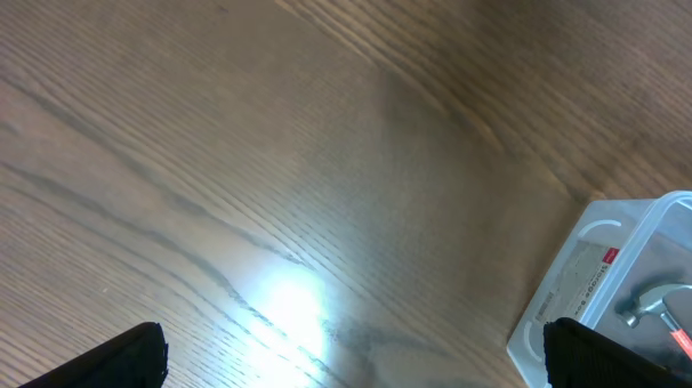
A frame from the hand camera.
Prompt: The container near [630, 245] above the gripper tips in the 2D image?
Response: yes

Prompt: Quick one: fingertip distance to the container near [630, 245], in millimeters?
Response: 226 mm

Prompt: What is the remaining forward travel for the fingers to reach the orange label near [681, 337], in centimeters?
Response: 17.7 cm

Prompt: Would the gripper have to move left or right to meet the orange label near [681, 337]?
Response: right

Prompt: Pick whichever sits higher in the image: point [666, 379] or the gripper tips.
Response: the gripper tips

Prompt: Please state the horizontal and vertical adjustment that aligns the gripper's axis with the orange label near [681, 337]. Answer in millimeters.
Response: right 284 mm, down 181 mm

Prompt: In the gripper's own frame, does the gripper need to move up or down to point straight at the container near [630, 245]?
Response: down

